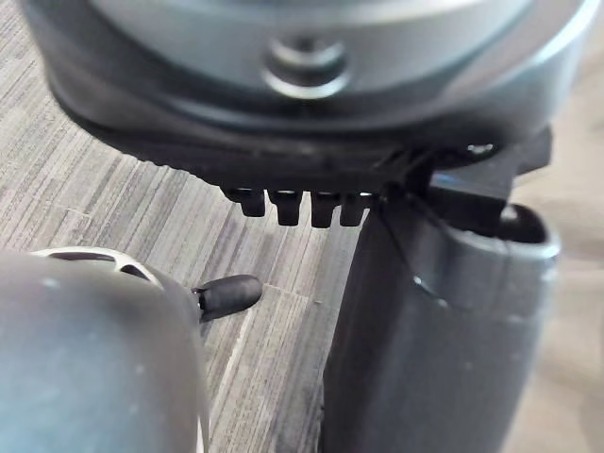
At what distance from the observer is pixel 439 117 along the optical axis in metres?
0.046

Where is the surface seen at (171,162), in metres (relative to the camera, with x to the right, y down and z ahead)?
(-0.033, -0.018, 0.065)

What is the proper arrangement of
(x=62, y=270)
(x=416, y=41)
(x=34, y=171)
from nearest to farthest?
1. (x=416, y=41)
2. (x=62, y=270)
3. (x=34, y=171)

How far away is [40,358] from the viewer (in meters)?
0.083

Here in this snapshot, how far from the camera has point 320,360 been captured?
0.581 meters

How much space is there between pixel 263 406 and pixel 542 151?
0.609 m

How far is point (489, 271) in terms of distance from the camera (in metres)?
0.044

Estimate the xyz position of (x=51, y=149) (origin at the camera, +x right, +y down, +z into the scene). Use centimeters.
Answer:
(-50.2, -17.8, 53.4)

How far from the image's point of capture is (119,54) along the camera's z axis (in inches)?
1.70

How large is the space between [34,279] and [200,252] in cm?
47.7

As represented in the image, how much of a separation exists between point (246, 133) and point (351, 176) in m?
0.024

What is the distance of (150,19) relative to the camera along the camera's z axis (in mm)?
40

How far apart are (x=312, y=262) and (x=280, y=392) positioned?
26.4 cm

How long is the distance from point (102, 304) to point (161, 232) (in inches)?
19.51

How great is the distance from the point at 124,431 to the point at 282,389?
1.711 ft

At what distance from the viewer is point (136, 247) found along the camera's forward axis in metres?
0.538

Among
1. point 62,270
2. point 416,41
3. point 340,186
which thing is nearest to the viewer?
point 416,41

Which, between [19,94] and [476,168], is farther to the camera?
[19,94]

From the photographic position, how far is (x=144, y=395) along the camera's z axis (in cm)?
9.4

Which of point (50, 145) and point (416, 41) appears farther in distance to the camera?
point (50, 145)

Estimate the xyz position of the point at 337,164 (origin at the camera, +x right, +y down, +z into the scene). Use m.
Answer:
(0.005, -0.016, 0.059)

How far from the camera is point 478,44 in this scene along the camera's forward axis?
37 millimetres

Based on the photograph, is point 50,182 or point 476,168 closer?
point 476,168
